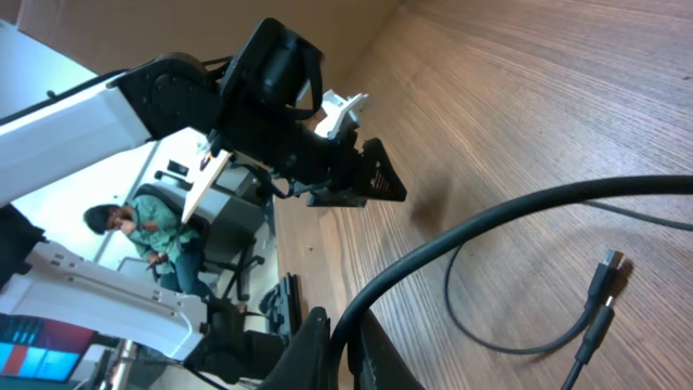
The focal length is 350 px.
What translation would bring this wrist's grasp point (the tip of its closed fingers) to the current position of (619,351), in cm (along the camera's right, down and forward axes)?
(19.0, 7.3, 14.4)

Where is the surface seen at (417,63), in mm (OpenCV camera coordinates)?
(126, -222, 595)

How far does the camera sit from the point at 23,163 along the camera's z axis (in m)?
0.281

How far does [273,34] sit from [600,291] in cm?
33.6

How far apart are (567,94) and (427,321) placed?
10.70 inches

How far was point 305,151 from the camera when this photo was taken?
348mm

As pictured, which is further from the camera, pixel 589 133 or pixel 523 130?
pixel 523 130

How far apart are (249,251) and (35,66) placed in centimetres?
177.5

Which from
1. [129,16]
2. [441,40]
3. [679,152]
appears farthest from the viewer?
[129,16]

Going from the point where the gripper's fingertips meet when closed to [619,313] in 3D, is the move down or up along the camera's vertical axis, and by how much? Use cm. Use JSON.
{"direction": "down", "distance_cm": 5.0}

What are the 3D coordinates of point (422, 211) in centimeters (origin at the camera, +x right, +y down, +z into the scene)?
(10.0, 2.2, 44.2)

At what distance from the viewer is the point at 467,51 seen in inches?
19.79

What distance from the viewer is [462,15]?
1.790 feet

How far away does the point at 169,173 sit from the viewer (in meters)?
2.352

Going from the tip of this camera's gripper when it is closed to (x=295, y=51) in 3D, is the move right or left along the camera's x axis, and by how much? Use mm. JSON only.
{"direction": "left", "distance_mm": 42}

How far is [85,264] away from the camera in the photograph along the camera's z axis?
1.242 ft

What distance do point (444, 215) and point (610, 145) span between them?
17.2cm

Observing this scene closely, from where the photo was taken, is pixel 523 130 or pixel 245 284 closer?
pixel 523 130

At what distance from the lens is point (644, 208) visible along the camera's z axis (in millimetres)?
261

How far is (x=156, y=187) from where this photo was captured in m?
2.315

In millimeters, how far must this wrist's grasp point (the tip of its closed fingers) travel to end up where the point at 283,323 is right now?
490

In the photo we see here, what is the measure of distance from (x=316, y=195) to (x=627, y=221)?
10.83 inches

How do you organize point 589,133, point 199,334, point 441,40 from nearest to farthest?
1. point 589,133
2. point 199,334
3. point 441,40

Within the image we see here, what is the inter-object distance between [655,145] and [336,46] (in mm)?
638

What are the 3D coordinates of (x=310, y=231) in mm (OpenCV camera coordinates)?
(-61, 69, 654)

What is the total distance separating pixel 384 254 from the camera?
0.466 m

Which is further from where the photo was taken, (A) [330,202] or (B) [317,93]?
(A) [330,202]
